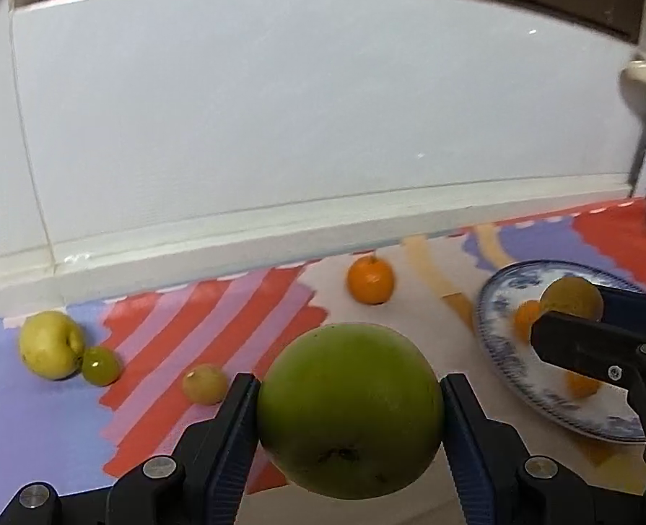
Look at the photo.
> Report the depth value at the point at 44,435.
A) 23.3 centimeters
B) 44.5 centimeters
A
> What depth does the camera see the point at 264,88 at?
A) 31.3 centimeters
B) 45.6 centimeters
A
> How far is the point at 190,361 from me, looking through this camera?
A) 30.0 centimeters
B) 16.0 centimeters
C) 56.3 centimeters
A
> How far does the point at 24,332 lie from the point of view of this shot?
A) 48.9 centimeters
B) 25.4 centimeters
B
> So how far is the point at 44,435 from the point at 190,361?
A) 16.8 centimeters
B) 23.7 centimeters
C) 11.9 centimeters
C
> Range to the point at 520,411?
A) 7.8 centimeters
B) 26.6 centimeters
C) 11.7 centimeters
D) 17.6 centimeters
B
